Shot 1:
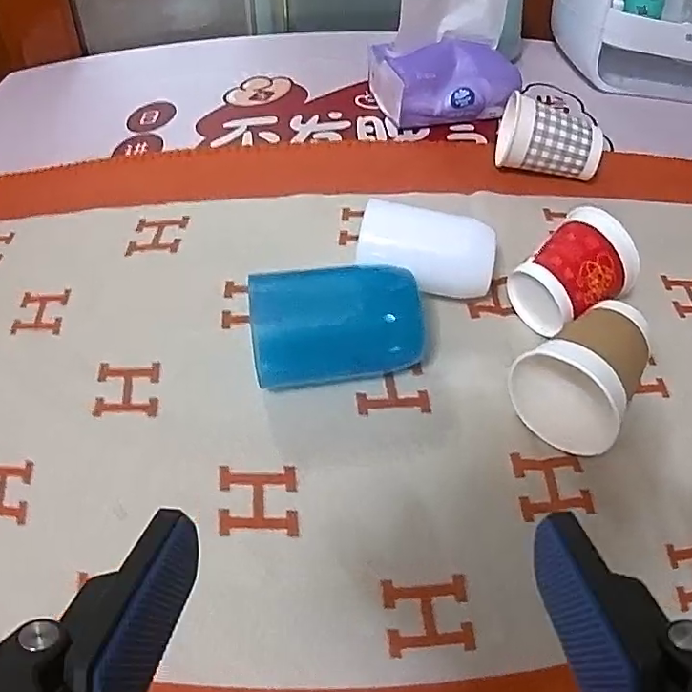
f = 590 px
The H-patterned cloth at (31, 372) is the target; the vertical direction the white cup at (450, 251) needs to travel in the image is down.
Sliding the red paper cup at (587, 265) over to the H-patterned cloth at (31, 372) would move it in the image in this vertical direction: down.
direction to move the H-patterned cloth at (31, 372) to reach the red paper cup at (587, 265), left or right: right
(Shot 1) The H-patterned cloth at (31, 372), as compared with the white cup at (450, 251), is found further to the left in the image.
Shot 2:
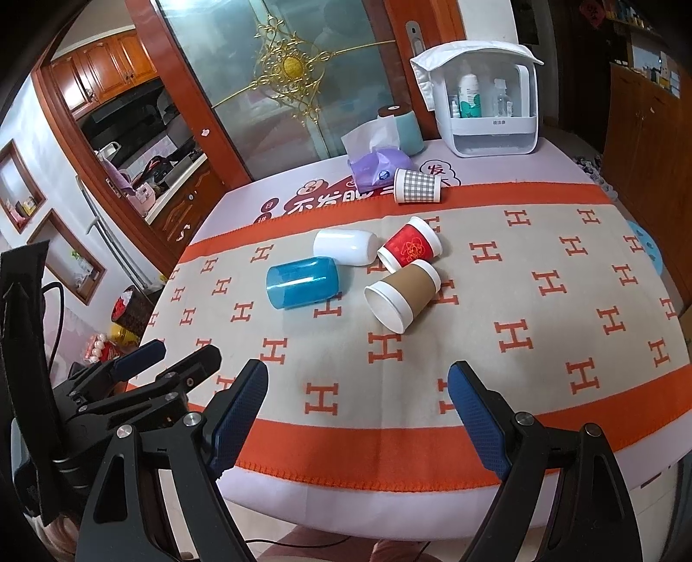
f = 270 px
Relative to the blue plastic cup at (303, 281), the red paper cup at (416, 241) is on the right in the image.
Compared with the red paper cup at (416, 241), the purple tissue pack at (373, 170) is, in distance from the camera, farther.
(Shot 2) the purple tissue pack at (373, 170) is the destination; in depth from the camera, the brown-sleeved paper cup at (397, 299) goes farther
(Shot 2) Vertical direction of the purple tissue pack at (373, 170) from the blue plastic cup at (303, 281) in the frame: up
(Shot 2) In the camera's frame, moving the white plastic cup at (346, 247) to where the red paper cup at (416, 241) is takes 10 cm to the right, 0 cm up and 4 cm back.
